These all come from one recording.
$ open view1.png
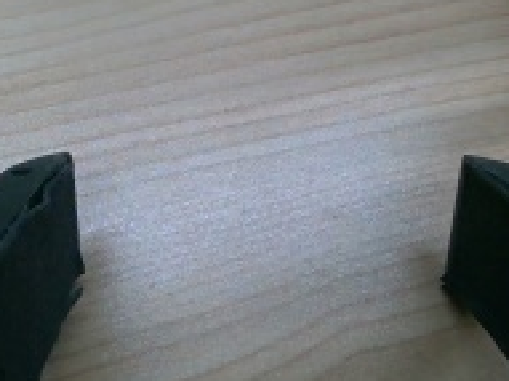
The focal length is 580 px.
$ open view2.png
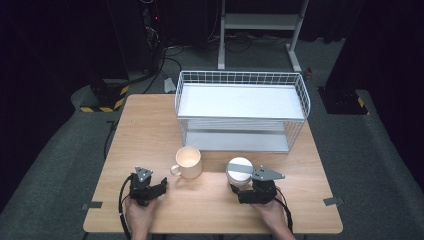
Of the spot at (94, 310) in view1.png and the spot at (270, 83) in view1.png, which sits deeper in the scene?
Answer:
the spot at (270, 83) in view1.png
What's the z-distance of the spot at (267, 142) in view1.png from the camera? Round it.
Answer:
5 inches
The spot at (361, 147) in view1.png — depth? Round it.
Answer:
5 inches
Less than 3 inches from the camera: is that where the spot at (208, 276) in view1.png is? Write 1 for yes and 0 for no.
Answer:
0
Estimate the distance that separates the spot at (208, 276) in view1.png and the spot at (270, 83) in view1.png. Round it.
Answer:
2 inches
